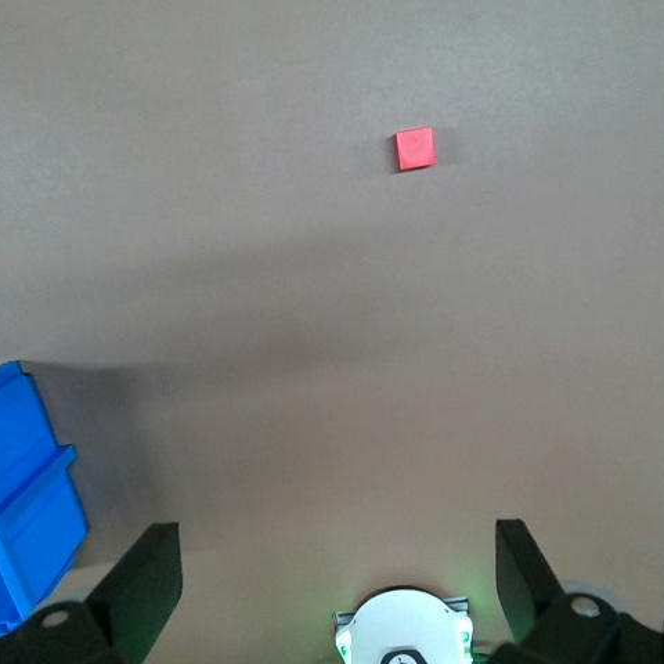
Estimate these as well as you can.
Q1. I'm trying to aim at the red cube — tell me the sideways and up/down shift.
A1. 0.05 m right, then 0.20 m up.

Q2. gripper pushed 0.27 m where it points... still short of the red cube?
A2. Yes.

